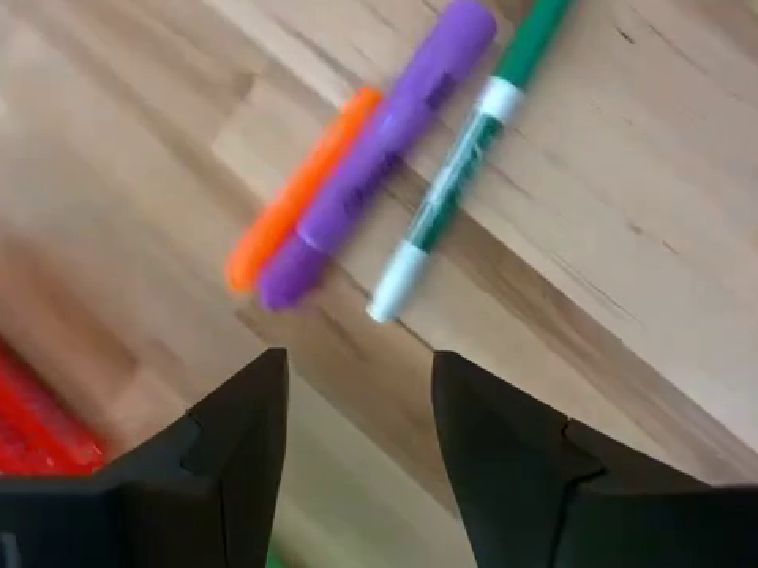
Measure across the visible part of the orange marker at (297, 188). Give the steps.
Actual span ~ 9.2 cm
Edge pixels: (229, 289), (367, 88)
Span in the image = sqrt((367 - 229)**2 + (289 - 88)**2) = 244 px
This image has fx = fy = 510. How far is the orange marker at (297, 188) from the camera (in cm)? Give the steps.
Distance from the camera = focal length * actual span / span in the image = 510 * 9.2 / 244 = 19.2 cm
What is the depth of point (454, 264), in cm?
18.3
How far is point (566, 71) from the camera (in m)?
0.17
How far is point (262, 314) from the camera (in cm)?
20.3
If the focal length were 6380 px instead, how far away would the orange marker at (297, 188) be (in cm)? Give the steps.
Distance from the camera = focal length * actual span / span in the image = 6380 * 9.2 / 244 = 240.6 cm
